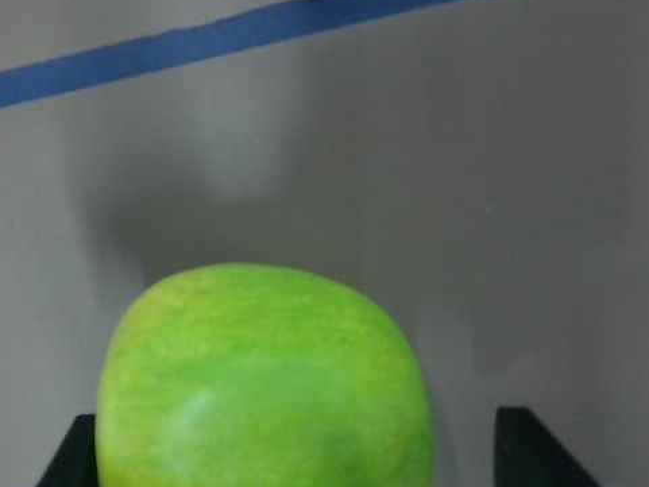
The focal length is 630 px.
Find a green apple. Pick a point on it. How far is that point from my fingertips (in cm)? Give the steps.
Where the fingertips would meet: pixel (300, 423), depth ≈ 16.0 cm
Green apple: pixel (262, 391), depth ≈ 14.1 cm
Ahead = object depth - fingertip depth = 14.1 - 16.0 = -1.9 cm
Right of the fingertips ≈ -1.0 cm
Down from the fingertips ≈ -1.4 cm
Distance = sqrt(ahead^2 + right^2 + down^2) = sqrt((-1.9)^2 + (-1.0)^2 + (-1.4)^2) = 2.6 cm
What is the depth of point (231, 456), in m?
0.139
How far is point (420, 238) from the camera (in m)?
0.172
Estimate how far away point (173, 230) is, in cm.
18.0
